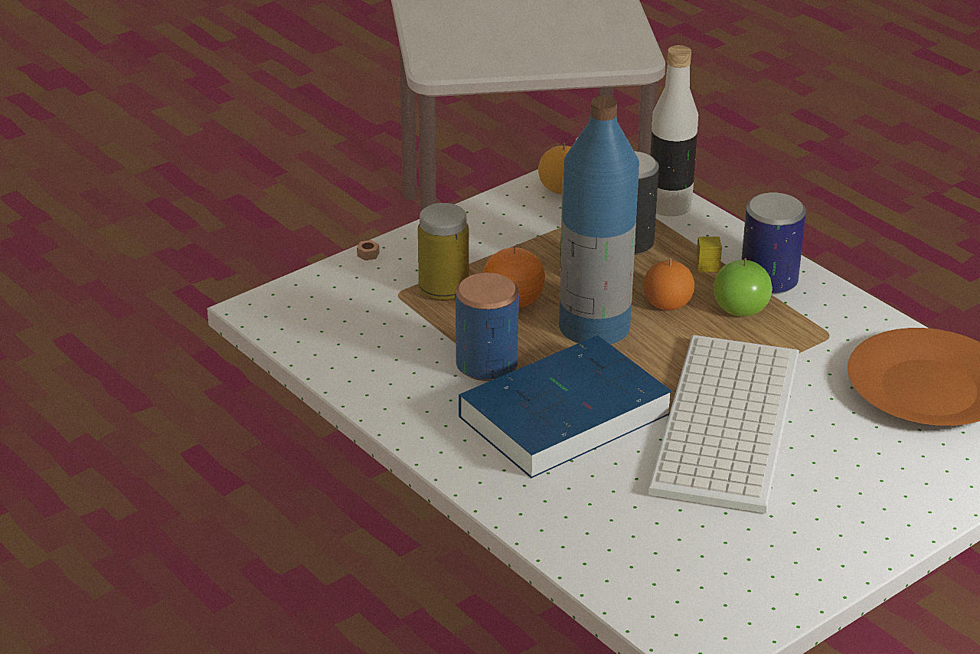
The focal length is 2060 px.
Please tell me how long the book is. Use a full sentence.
The estimated length of the book is 0.21 m.
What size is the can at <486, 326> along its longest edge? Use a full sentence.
The true length of the can at <486, 326>, not its pixel size, is 0.13 m.
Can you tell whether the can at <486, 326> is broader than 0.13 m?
No.
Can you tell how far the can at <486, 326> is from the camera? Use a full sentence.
The can at <486, 326> has a depth from the camera of 2.39 m.
